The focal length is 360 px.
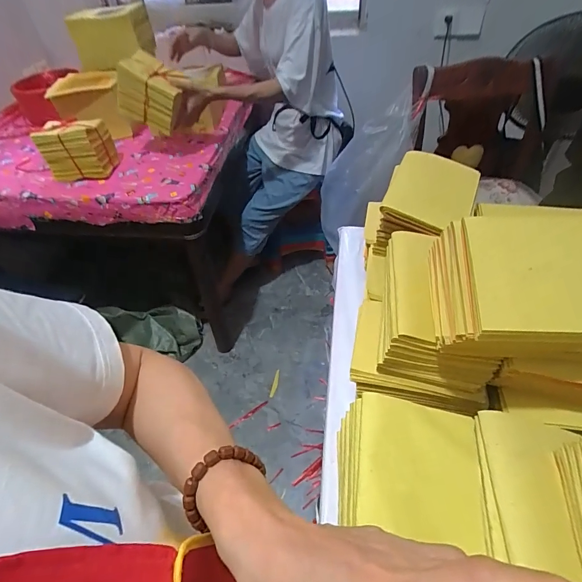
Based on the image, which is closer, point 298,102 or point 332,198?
point 298,102

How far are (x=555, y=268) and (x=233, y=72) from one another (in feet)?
5.507

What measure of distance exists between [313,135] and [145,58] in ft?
2.158

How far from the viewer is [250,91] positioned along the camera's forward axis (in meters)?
1.134

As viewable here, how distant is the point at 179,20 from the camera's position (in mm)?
1961

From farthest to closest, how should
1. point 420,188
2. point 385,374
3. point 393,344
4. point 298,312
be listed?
point 298,312 → point 420,188 → point 385,374 → point 393,344

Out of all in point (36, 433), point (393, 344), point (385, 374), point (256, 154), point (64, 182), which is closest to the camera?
point (36, 433)

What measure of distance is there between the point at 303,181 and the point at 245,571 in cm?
146.1

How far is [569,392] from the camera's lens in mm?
390

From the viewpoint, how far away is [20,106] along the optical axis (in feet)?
4.656

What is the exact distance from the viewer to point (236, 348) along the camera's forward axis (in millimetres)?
1644

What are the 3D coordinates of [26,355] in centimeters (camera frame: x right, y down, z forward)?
(-15.5, 3.8, 20.9)

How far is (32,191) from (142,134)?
0.420 meters

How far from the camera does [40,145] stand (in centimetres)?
102.6

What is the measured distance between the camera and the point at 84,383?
0.234 m

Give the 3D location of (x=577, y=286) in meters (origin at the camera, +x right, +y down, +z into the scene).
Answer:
(0.246, -0.004, 0.305)

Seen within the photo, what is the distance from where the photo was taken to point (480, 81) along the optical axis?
111.7 cm

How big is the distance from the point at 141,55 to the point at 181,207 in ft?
1.567

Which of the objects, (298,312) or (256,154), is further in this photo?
(298,312)

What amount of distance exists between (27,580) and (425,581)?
0.151 meters

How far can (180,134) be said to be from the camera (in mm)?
1247

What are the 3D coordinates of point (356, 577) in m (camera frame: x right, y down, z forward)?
(0.028, 0.122, 0.152)

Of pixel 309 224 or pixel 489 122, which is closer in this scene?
pixel 489 122
